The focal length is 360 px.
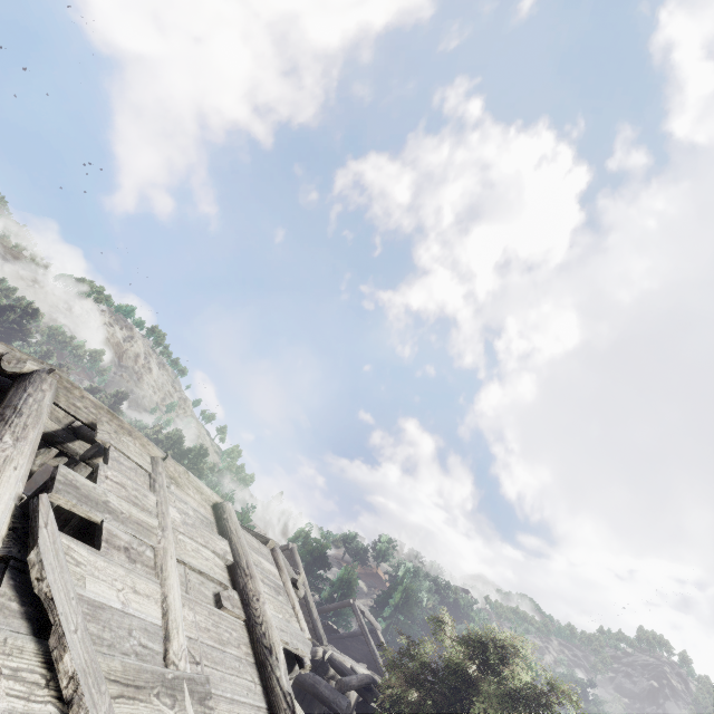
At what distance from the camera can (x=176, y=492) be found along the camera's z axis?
24.0 ft

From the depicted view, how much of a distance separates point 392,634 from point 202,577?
4874 cm

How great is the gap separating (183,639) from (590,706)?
95.2 m

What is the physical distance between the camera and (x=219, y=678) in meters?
4.68

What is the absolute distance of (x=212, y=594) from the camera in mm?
5984

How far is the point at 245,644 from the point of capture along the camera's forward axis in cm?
573

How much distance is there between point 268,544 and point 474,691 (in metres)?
9.79

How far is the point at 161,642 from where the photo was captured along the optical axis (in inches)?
168

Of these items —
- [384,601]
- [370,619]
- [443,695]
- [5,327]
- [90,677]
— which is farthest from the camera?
[5,327]

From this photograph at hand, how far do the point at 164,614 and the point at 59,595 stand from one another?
1.70m

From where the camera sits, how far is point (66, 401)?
6.17 metres

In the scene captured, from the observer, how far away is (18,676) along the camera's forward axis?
9.06 ft

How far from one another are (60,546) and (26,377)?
3406 millimetres

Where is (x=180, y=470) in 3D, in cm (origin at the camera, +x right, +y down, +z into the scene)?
(-384, 246, 775)

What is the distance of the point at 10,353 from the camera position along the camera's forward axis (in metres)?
5.60

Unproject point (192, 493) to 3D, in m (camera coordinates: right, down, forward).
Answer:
(-3.63, 3.01, 7.87)

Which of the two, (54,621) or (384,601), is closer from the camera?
(54,621)

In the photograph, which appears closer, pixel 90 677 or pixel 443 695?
pixel 90 677

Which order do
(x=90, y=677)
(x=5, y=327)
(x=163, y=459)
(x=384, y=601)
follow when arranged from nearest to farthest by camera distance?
(x=90, y=677)
(x=163, y=459)
(x=384, y=601)
(x=5, y=327)

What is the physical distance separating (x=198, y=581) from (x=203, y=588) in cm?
15

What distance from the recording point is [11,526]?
358 centimetres

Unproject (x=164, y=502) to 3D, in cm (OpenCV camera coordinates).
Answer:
(-342, 259, 635)

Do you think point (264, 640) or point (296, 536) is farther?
point (296, 536)
